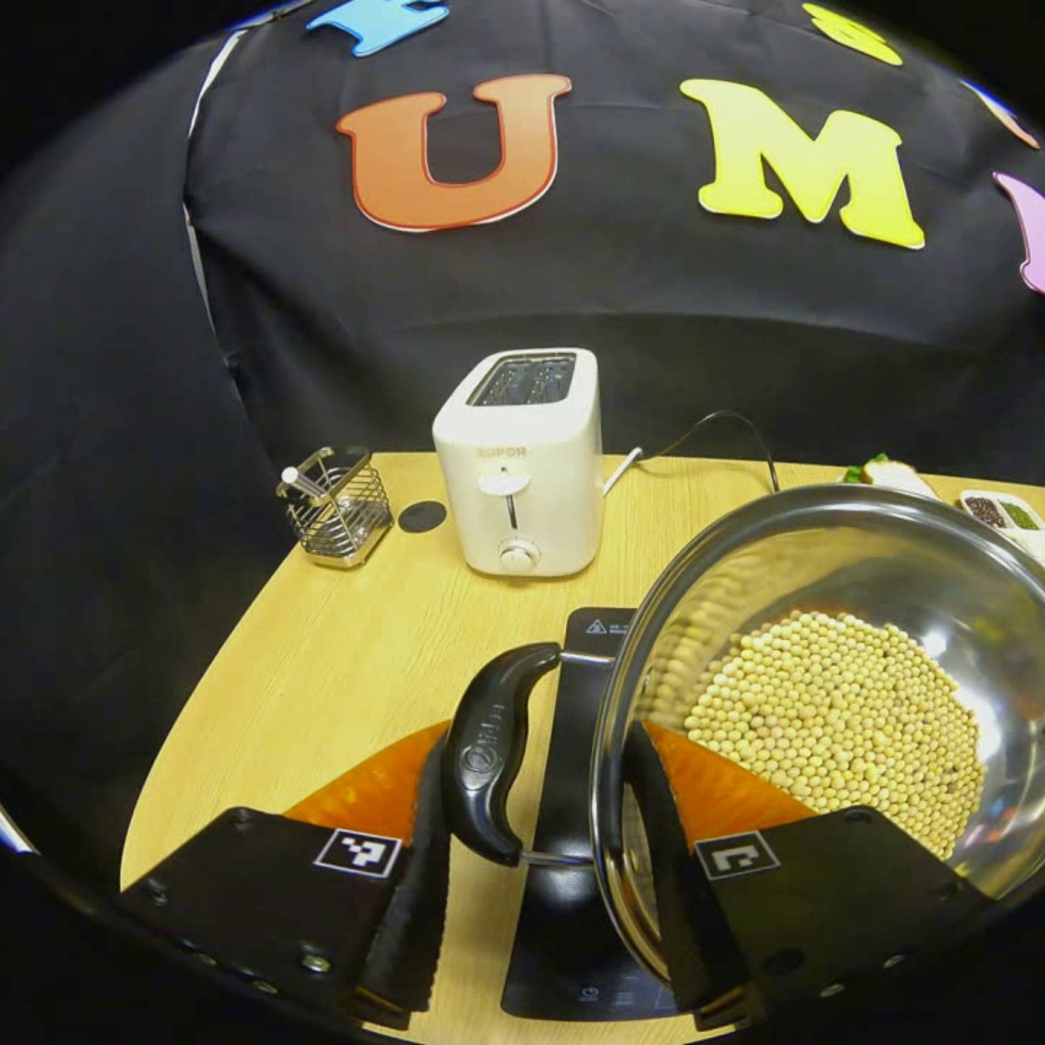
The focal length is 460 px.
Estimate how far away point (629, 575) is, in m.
0.390
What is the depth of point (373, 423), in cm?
61.2
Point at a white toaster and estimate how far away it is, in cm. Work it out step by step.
Position in the image: (518, 415)
Edge pixels: (442, 468), (600, 459)
Size in the image = √((600 − 442)² + (468 − 459)²) = 158 px
Actual size ≈ 11.3 cm
Distance from the camera = focal length × actual size ÷ size in the image = 460 × 11.3 ÷ 158 = 32.9 cm
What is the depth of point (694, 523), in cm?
44.4
